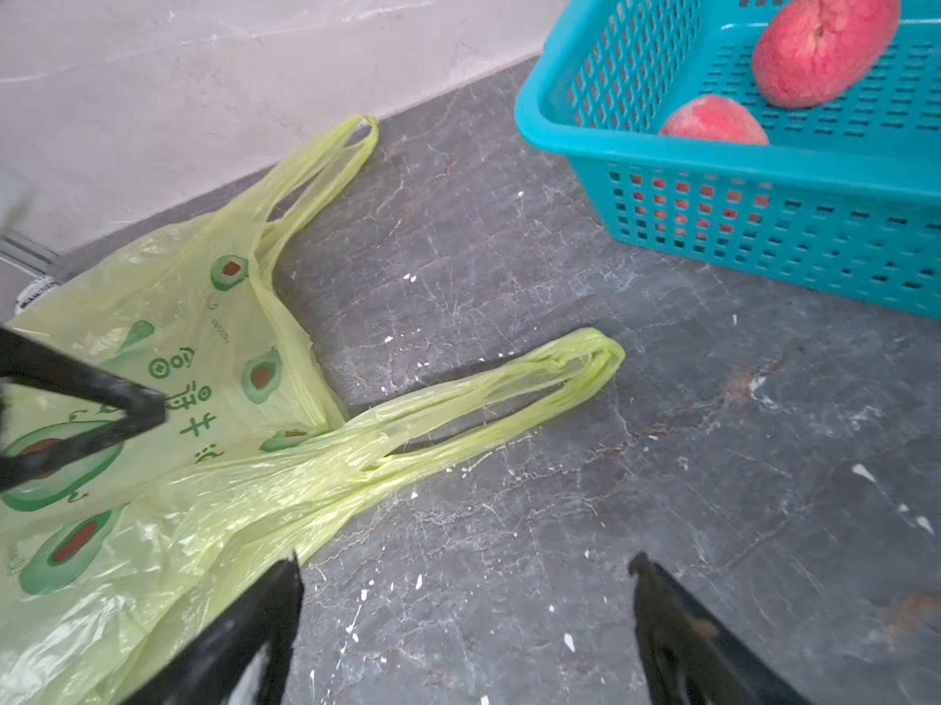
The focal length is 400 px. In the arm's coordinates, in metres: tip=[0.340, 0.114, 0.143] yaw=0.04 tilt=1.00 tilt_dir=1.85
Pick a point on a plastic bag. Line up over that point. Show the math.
Plastic bag: at (82, 574)
Spot straight below the gripper: (561, 580)
Gap right in the picture: about -0.230 m
Gap up in the picture: about 0.001 m
Picture right, in the arm's axes = (cos(yaw), sin(yaw)) = (cos(0.04), sin(0.04)) = (0.999, 0.040)
Picture up, in the arm's axes = (-sin(yaw), cos(yaw)) = (-0.040, 0.999)
Move = gap right * picture right + gap up * picture up = -0.230 * (0.999, 0.040) + 0.001 * (-0.040, 0.999) = (-0.230, -0.008) m
Target = tip + move = (0.340, 0.114) + (-0.230, -0.008) = (0.110, 0.106) m
Length of the move = sqrt((-0.230)^2 + (-0.008)^2) = 0.230 m
Lined up before moving (within 0.02 m)? 0.230 >= 0.02, so no
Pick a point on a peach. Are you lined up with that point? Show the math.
Peach: at (823, 42)
Spot straight below the gripper: (561, 580)
Gap right in the picture: about 0.181 m
Gap up in the picture: about 0.253 m
Picture right, in the arm's axes = (cos(yaw), sin(yaw)) = (cos(0.04), sin(0.04)) = (0.999, 0.040)
Picture up, in the arm's axes = (-sin(yaw), cos(yaw)) = (-0.040, 0.999)
Move = gap right * picture right + gap up * picture up = 0.181 * (0.999, 0.040) + 0.253 * (-0.040, 0.999) = (0.171, 0.260) m
Target = tip + move = (0.340, 0.114) + (0.171, 0.260) = (0.511, 0.374) m
Length of the move = sqrt(0.171^2 + 0.260^2) = 0.311 m
Lined up (within 0.02 m)? 0.311 >= 0.02, so no
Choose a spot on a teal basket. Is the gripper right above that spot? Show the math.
Teal basket: at (928, 221)
Spot straight below the gripper: (561, 580)
Gap right in the picture: about 0.149 m
Gap up in the picture: about 0.102 m
Picture right, in the arm's axes = (cos(yaw), sin(yaw)) = (cos(0.04), sin(0.04)) = (0.999, 0.040)
Picture up, in the arm's axes = (-sin(yaw), cos(yaw)) = (-0.040, 0.999)
Move = gap right * picture right + gap up * picture up = 0.149 * (0.999, 0.040) + 0.102 * (-0.040, 0.999) = (0.145, 0.108) m
Target = tip + move = (0.340, 0.114) + (0.145, 0.108) = (0.485, 0.222) m
Length of the move = sqrt(0.145^2 + 0.108^2) = 0.181 m
Lined up (within 0.02 m)? 0.181 >= 0.02, so no
